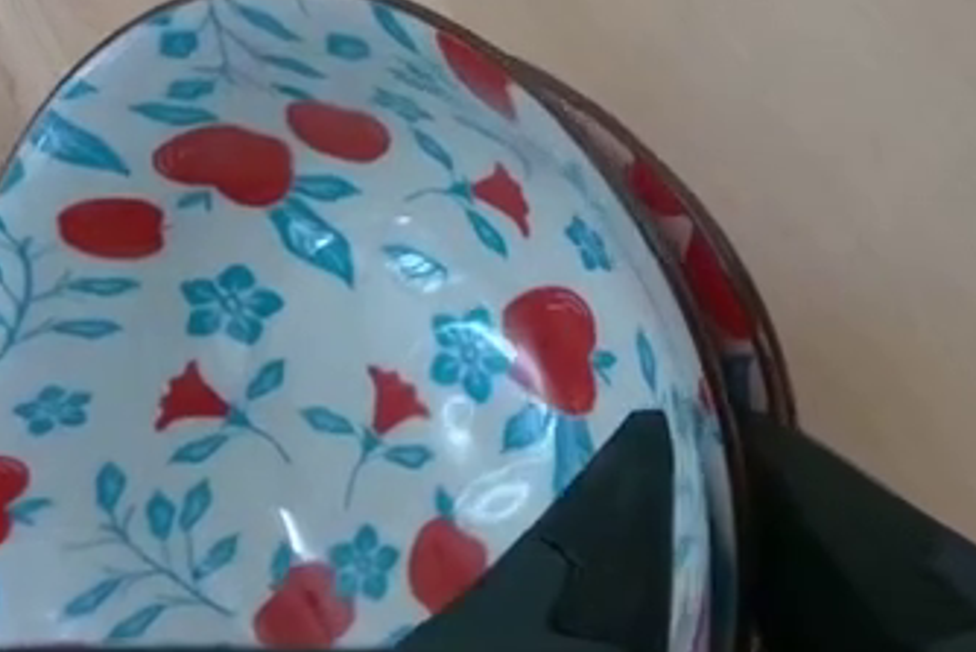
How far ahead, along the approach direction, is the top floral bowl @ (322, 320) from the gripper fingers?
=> Approximately 39 millimeters
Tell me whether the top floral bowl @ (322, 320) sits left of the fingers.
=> Yes
